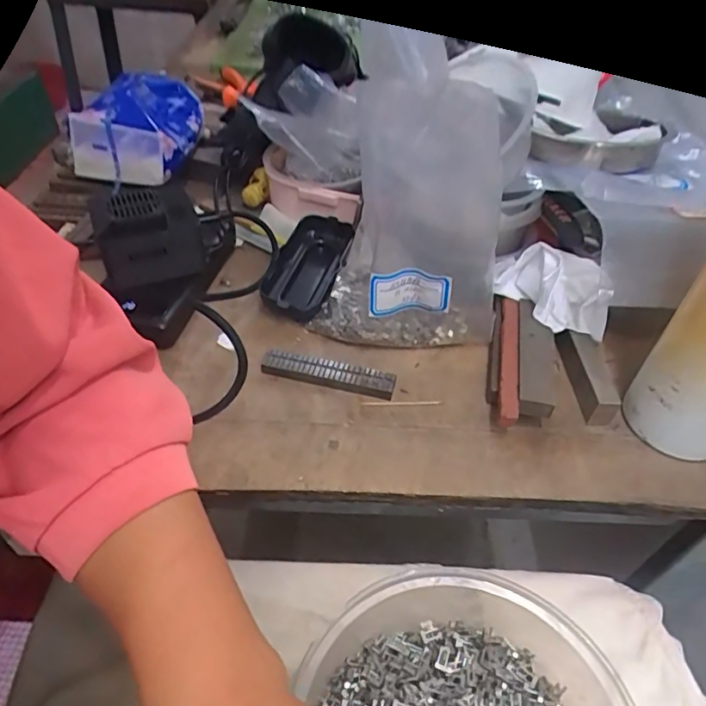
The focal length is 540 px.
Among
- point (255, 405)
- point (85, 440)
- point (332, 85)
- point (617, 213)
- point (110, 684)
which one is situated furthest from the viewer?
point (332, 85)

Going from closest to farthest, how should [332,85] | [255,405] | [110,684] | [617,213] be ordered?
[110,684] < [617,213] < [255,405] < [332,85]

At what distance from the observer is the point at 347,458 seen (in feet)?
1.171

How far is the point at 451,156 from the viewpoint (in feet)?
1.278

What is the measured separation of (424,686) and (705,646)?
11.97 inches

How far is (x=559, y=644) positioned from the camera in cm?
25.2

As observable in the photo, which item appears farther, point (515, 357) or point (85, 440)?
point (515, 357)

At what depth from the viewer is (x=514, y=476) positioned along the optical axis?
1.156 feet

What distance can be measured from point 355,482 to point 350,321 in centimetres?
13.0

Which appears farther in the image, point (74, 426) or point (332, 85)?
point (332, 85)

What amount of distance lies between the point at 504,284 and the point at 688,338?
0.481 feet

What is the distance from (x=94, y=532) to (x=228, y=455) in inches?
5.37

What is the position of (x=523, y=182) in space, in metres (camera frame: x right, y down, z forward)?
(0.128, -0.127, 0.406)

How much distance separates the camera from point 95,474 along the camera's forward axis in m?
0.223

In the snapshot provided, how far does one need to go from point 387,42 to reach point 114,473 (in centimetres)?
41.8

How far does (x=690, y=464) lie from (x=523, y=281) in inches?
6.87

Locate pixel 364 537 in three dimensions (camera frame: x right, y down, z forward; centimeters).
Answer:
(0.9, 14.0, 41.1)

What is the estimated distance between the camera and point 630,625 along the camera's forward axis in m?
0.320

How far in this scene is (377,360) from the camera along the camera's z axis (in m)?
0.424

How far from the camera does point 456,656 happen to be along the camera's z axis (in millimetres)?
261

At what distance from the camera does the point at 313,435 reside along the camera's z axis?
1.208ft

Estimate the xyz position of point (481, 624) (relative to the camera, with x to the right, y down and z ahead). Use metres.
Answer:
(0.064, 0.136, 0.271)
